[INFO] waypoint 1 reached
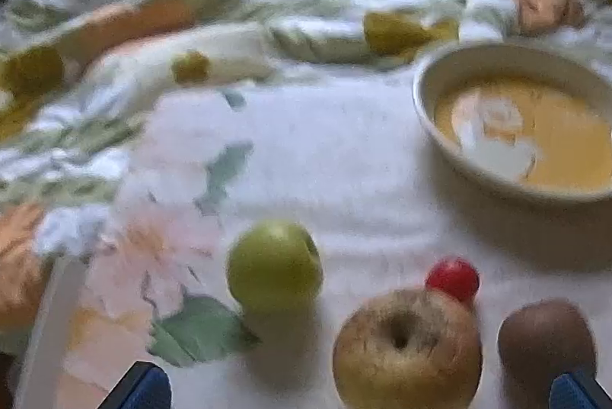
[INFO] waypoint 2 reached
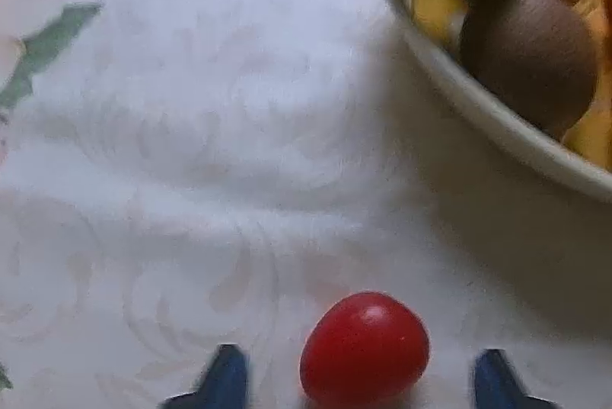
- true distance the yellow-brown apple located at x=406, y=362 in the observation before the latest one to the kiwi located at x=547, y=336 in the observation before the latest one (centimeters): 8.1
